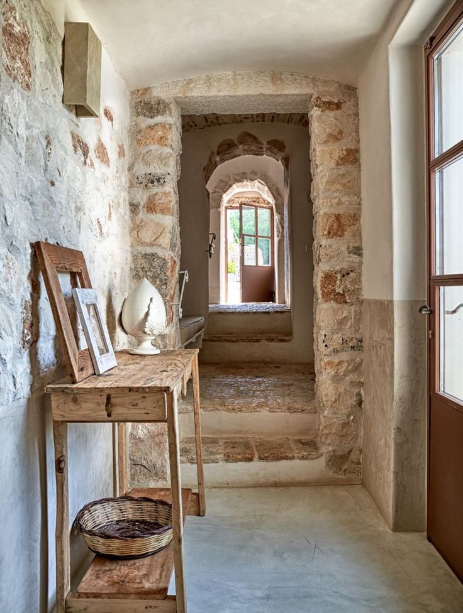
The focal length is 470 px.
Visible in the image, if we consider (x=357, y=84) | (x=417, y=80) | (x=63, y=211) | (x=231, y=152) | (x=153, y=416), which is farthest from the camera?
(x=231, y=152)

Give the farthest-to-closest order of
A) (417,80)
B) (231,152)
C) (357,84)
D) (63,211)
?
(231,152) → (357,84) → (417,80) → (63,211)

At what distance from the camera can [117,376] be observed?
4.93 ft

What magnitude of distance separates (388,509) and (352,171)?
5.53 ft

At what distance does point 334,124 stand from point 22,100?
169cm

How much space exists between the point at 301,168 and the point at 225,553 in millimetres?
3349

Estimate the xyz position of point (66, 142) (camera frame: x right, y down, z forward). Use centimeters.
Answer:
(-59, -59, 167)

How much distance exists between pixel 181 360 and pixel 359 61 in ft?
5.58

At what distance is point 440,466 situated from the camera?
5.90 feet

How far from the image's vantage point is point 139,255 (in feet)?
8.40

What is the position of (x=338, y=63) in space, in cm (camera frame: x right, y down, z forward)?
(53, -122, 232)

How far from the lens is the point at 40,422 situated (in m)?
1.42

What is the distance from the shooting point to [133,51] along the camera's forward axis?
2.17 metres

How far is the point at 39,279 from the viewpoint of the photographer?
4.71 feet

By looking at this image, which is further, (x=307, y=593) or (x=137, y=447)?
(x=137, y=447)

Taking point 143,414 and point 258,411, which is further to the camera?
point 258,411

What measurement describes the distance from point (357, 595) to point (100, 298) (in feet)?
4.93

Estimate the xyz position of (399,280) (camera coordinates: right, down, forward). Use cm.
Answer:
(71, -11, 196)

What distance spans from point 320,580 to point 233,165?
523 cm

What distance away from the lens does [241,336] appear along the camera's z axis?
15.0 feet

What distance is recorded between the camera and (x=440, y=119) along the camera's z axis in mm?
1806

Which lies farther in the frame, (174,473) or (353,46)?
(353,46)

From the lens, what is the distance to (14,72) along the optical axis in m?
1.28
